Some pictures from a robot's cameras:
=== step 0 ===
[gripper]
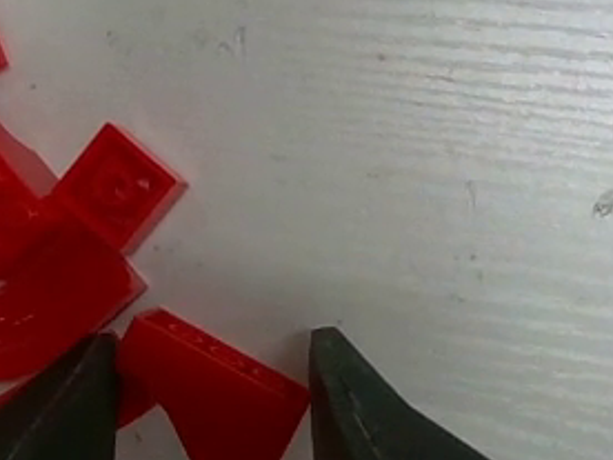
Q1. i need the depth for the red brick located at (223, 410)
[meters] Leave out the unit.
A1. 0.145

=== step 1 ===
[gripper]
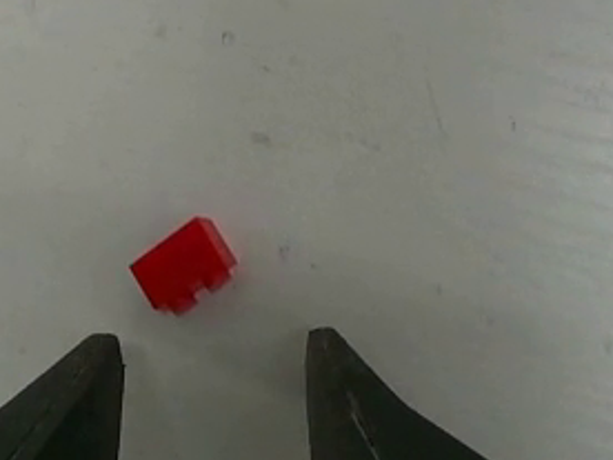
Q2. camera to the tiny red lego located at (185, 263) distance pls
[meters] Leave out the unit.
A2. 0.156

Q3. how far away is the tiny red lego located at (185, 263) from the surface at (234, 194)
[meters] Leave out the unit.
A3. 0.015

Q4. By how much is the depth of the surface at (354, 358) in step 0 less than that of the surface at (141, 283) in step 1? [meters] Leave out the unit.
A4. 0.029

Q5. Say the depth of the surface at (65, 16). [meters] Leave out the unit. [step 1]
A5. 0.171

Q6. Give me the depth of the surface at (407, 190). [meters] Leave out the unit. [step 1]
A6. 0.152

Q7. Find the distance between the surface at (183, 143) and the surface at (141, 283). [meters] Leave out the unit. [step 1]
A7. 0.027

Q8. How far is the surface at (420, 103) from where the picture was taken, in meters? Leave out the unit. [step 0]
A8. 0.152

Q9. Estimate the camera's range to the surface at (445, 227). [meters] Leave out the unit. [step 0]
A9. 0.152

